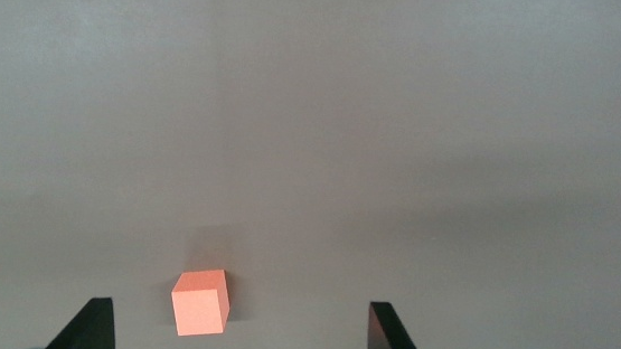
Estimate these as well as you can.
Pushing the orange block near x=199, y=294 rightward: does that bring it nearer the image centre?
Yes
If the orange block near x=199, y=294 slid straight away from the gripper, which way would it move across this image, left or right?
Left
